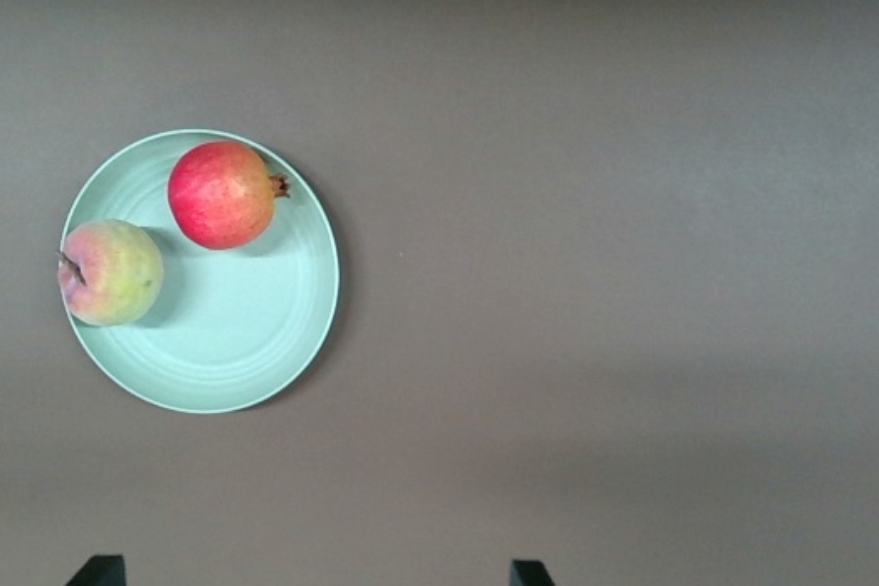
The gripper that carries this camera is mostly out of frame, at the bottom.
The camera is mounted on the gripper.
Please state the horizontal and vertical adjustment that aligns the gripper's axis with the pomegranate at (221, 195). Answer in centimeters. 9.0 cm left; 12.4 cm up.
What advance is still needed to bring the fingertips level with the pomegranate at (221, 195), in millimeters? 314 mm.
